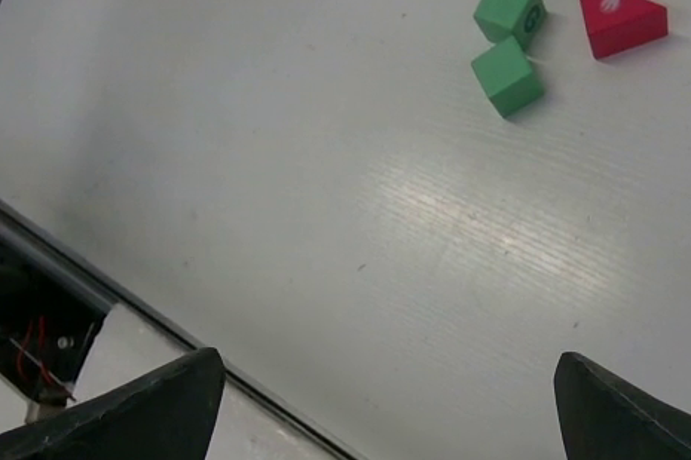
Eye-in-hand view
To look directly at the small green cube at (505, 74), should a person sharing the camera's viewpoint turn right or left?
Right
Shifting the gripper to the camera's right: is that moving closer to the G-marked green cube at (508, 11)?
Yes
